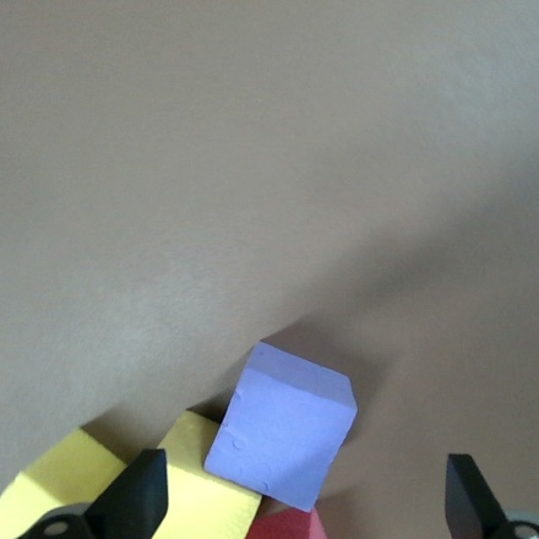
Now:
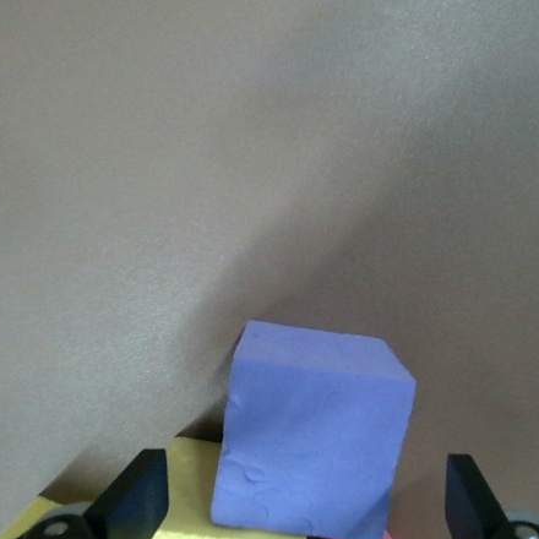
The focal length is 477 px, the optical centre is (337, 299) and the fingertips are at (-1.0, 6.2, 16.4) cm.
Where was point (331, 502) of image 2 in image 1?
[283, 475]
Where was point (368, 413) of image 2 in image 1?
[322, 422]
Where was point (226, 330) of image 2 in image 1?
[240, 344]
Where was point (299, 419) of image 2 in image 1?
[277, 415]
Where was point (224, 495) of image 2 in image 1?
[216, 453]
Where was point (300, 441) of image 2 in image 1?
[273, 430]
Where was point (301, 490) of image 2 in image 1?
[266, 462]
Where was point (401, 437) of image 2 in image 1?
[339, 444]
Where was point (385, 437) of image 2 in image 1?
[328, 441]
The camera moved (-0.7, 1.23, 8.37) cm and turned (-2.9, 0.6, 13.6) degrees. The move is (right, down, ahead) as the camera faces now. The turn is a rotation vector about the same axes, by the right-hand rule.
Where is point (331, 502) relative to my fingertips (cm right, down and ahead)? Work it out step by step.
In image 1: (283, 475)
Lens distortion: small
Corrected for the turn = (283, 475) rotated by (2.9, -0.6, -13.6) degrees = (318, 457)
Shift in y = 457 - 502 = -45 px
Pixels from centre = 457 - 299 = 158 px
Depth = (focal length × move down - pixels from centre × move ahead) / shift = (477 × 1.23 - 158 × 8.37) / (-45) = (586.71 - 1322.46) / (-45) = -735.75 / (-45) = 16.4 cm
Right of the camera = (x - centre x) × depth / focal length = (331 - 337) × 16.4 / 477 = -0.2 cm
Down from the camera = (y - centre y) × depth / focal length = (502 - 299) × 16.4 / 477 = 7.0 cm
From the fingertips = (right, down, depth) - fingertips = (-0.2, 7.0, 16.4) - (-1.0, 6.2, 16.4) = (0.8, 0.8, 0.0) cm
Between the fingers? yes
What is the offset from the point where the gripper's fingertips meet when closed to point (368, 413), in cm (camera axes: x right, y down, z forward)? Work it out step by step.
In image 1: (322, 422)
Lens distortion: small
Corrected for the turn = (322, 422) rotated by (2.9, -0.6, -13.6) degrees = (343, 397)
Shift in x = 343 - 368 = -25 px
Pixels from centre = 343 - 337 = 6 px
Depth = (focal length × move right - pixels from centre × move ahead) / shift = (477 × (-0.7) - 6 × 8.37) / (-25) = (-333.9 - 50.22) / (-25) = -384.12 / (-25) = 15.4 cm
Right of the camera = (x - centre x) × depth / focal length = (368 - 337) × 15.4 / 477 = 1.0 cm
Down from the camera = (y - centre y) × depth / focal length = (413 - 299) × 15.4 / 477 = 3.7 cm
From the fingertips = (right, down, depth) - fingertips = (1.0, 3.7, 15.4) - (-1.0, 6.2, 16.4) = (2.0, -2.5, -1.0) cm
Between the fingers? no
